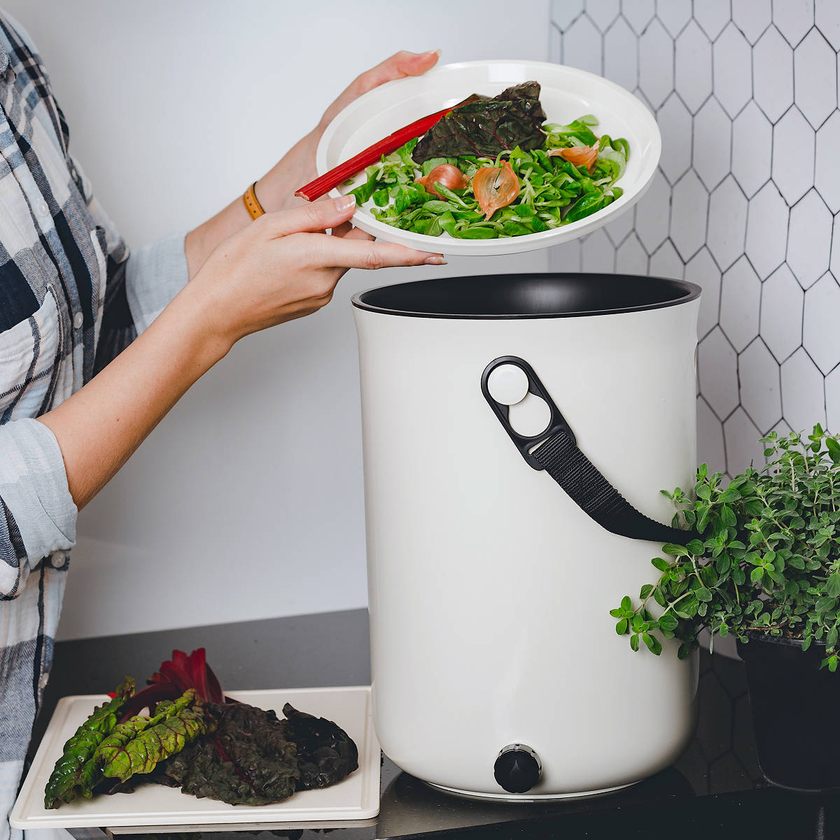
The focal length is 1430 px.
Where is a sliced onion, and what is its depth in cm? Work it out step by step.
Location: (495, 187)
Edge pixels: (482, 211), (508, 162)
Size in pixels = √((508 - 482)² + (211 - 162)²) = 55 px
Real size ≈ 3.7 cm
Depth = focal length × real size / size in pixels = 1430 × 3.7 / 55 = 96.2 cm
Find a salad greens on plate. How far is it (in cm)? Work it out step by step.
Location: (495, 172)
Edge pixels: (352, 190), (626, 155)
Size in pixels = √((626 - 352)² + (190 - 155)²) = 276 px
Real size ≈ 19.0 cm
Depth = focal length × real size / size in pixels = 1430 × 19.0 / 276 = 98.4 cm
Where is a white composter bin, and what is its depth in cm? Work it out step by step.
Location: (516, 530)
Edge pixels: (521, 799), (525, 278)
Size in pixels = √((525 - 521)² + (799 - 278)²) = 521 px
Real size ≈ 32.6 cm
Depth = focal length × real size / size in pixels = 1430 × 32.6 / 521 = 89.5 cm
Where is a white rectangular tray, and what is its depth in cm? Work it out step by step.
Location: (208, 809)
Edge pixels: (19, 796), (379, 756)
Size in pixels = √((379 - 19)² + (796 - 756)²) = 362 px
Real size ≈ 24.4 cm
Depth = focal length × real size / size in pixels = 1430 × 24.4 / 362 = 96.4 cm
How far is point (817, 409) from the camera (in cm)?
105.0
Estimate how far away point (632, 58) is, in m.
1.265
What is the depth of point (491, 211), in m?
0.945
